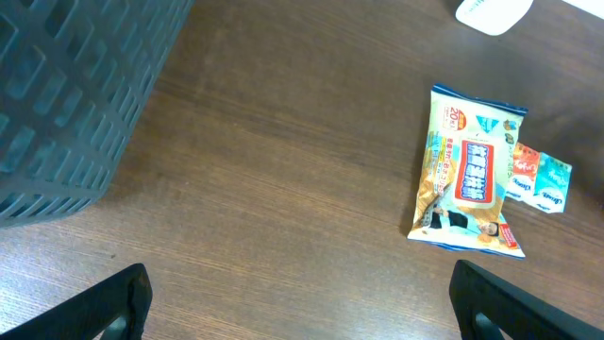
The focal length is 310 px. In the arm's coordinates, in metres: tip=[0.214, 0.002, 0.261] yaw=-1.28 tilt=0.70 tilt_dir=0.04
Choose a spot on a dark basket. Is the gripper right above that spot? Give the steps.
Dark basket: pixel (85, 47)
Where the gripper would land: (252, 248)
Offset right in the image ≈ -0.116 m
Offset up in the image ≈ 0.125 m
Image right, in the arm's axes = (cos(yaw), sin(yaw)) = (cos(-1.28), sin(-1.28)) = (0.287, -0.958)
Image up, in the arm's axes = (-sin(yaw), cos(yaw)) = (0.958, 0.287)
Move = offset right · image right + offset up · image up = -0.116 · (0.287, -0.958) + 0.125 · (0.958, 0.287) = (0.086, 0.147) m
Goal = tip + move = (0.214, 0.002) + (0.086, 0.147) = (0.300, 0.149) m
Distance to move = √(0.086² + 0.147²) = 0.170 m
Lined up (within 0.02 m)? 0.170 ≥ 0.02, so no
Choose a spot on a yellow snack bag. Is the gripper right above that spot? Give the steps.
Yellow snack bag: pixel (460, 223)
Where the gripper would land: (252, 248)
Offset right in the image ≈ 0.254 m
Offset up in the image ≈ 0.032 m
Image right, in the arm's axes = (cos(yaw), sin(yaw)) = (cos(-1.28), sin(-1.28)) = (0.287, -0.958)
Image up, in the arm's axes = (-sin(yaw), cos(yaw)) = (0.958, 0.287)
Move = offset right · image right + offset up · image up = 0.254 · (0.287, -0.958) + 0.032 · (0.958, 0.287) = (0.104, -0.234) m
Goal = tip + move = (0.214, 0.002) + (0.104, -0.234) = (0.318, -0.232) m
Distance to move = √(0.104² + (-0.234)²) = 0.256 m
Lined up (within 0.02 m)? 0.256 ≥ 0.02, so no
